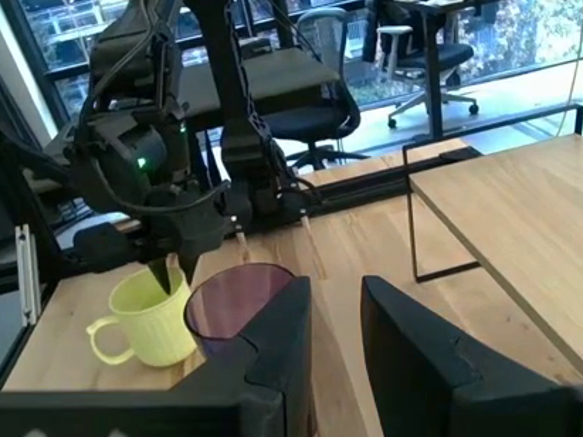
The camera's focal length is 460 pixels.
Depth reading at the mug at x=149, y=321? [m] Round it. 0.5 m
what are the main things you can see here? two cups, robot arms, wooden tables, office chairs, windows
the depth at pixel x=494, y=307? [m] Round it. 0.5 m
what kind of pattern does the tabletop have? light wood grain
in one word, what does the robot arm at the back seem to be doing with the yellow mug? grasping
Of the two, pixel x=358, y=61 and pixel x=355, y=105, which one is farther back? pixel x=358, y=61
